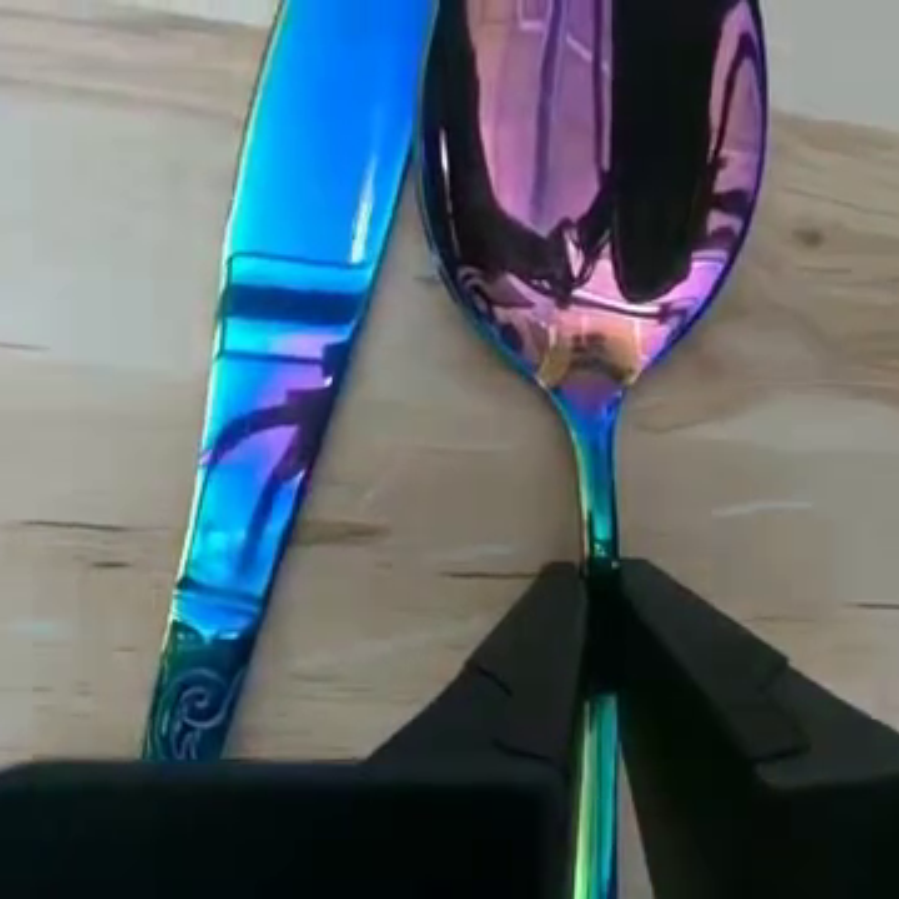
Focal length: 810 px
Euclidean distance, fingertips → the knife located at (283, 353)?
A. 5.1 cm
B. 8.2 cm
A. 5.1 cm
